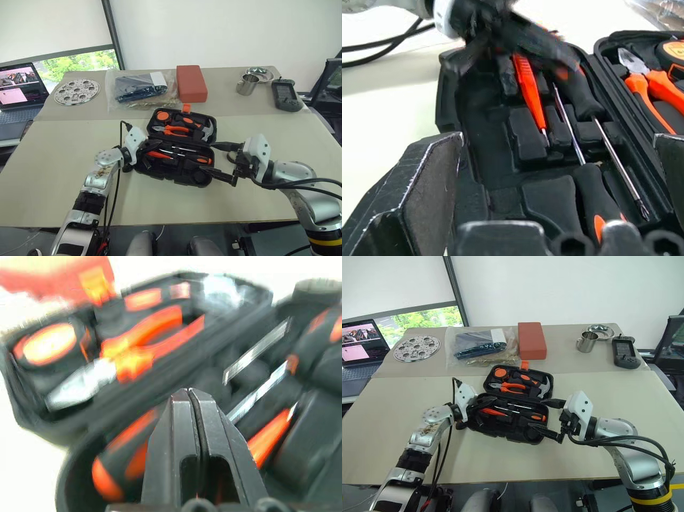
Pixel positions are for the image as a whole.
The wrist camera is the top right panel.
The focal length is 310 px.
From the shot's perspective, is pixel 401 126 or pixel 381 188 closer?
pixel 381 188

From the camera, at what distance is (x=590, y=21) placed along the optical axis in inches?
16.36

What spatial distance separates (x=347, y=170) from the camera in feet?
0.780

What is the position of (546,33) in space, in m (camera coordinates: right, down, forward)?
(0.028, -0.081, 0.265)

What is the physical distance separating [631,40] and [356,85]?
28.3cm

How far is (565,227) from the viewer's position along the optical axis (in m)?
0.175

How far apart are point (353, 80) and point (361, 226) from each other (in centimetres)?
29.8

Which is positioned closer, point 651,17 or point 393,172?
point 393,172

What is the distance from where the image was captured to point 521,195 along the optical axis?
19.5cm

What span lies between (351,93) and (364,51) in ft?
0.240

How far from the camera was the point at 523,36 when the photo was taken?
26.0cm

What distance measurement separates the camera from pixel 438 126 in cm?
22.5

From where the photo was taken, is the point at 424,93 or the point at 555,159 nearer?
the point at 555,159

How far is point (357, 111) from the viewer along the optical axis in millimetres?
285

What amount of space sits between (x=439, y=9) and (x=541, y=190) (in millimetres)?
175

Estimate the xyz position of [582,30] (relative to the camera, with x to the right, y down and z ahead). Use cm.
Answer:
(9.1, -12.7, 39.9)

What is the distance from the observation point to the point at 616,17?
425 millimetres
